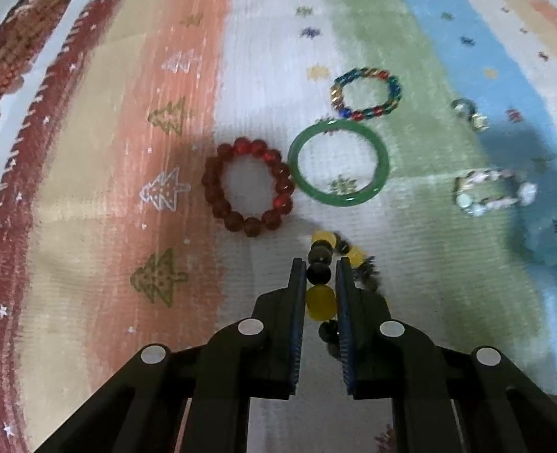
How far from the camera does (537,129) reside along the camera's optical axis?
22.3cm

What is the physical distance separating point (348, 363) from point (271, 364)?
1.9 centimetres

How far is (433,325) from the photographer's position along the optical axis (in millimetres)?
173

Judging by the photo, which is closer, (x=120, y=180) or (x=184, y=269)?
(x=184, y=269)

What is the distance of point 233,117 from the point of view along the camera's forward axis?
0.797ft

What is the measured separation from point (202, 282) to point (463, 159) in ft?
0.716

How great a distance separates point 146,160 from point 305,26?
0.704ft

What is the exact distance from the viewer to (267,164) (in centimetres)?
22.6

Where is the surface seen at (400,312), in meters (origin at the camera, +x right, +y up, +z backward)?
(0.074, -0.055, -0.179)

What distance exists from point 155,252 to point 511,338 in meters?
0.253

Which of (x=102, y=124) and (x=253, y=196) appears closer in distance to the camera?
(x=253, y=196)

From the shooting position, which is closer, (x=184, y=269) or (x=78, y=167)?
(x=184, y=269)

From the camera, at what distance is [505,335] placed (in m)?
0.164

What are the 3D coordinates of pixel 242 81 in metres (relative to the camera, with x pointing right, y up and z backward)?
(-0.034, 0.128, -0.257)

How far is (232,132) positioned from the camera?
23.8 centimetres

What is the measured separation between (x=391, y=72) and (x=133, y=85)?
25.5cm

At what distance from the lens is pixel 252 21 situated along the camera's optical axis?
0.959 feet

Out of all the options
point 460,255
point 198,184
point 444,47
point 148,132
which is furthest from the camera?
point 444,47

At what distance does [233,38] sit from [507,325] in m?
0.355

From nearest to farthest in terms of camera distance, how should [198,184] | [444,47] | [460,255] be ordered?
[460,255]
[198,184]
[444,47]

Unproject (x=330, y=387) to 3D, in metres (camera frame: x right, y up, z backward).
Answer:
(0.027, -0.095, -0.164)

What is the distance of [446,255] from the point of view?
0.191m

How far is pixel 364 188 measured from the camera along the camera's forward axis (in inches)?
8.41
